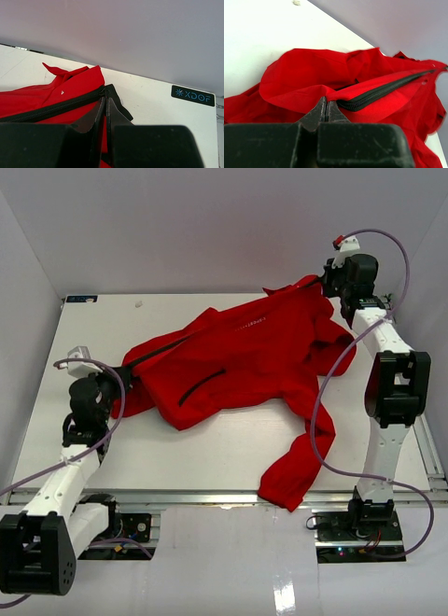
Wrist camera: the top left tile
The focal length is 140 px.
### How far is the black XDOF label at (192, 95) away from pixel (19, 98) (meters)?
around 0.42m

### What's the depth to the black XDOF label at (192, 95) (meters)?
around 0.36m

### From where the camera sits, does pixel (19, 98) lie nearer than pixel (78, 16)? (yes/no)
no

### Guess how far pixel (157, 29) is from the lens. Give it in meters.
around 0.22m

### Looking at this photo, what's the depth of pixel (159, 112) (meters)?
around 0.34m

